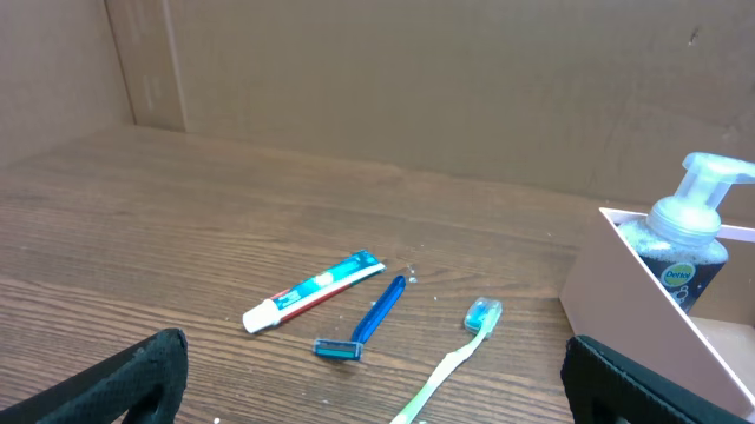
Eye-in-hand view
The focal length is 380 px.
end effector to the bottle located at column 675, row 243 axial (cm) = 18
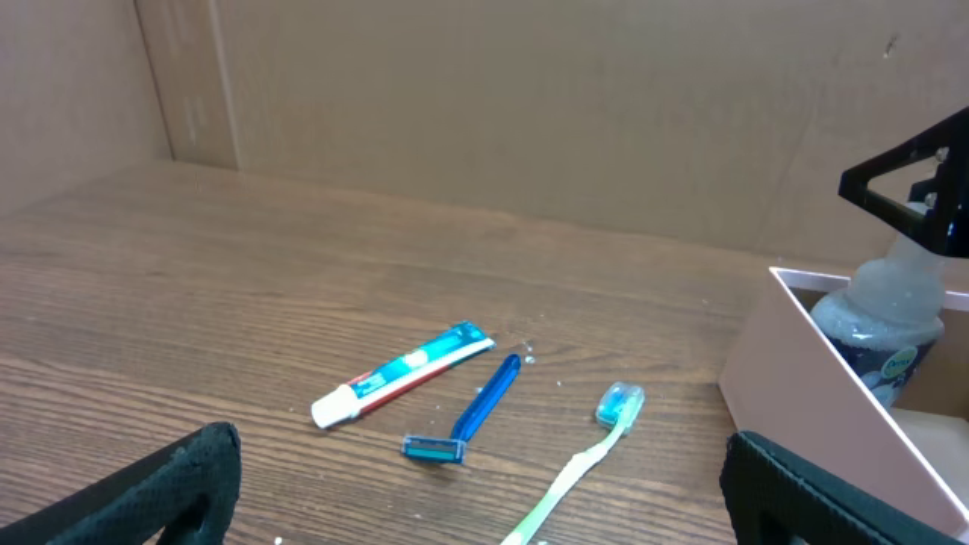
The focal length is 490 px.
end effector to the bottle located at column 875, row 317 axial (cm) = 17
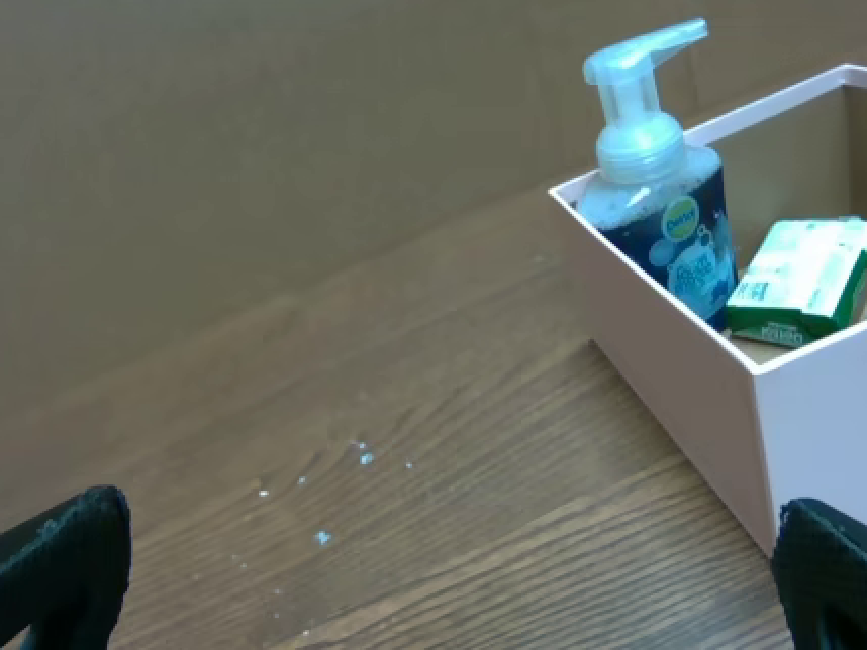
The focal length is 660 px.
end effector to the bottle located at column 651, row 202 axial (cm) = 23
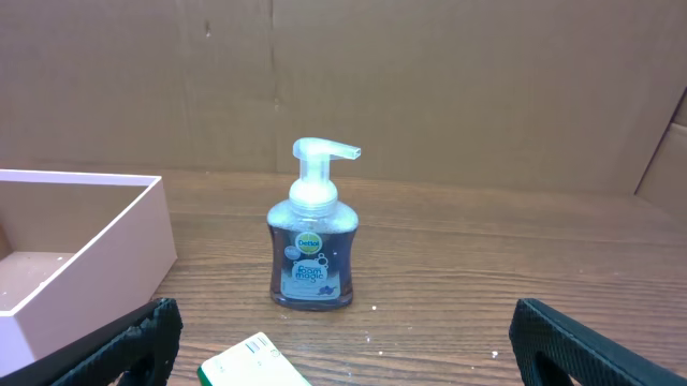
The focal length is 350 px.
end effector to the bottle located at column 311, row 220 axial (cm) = 19
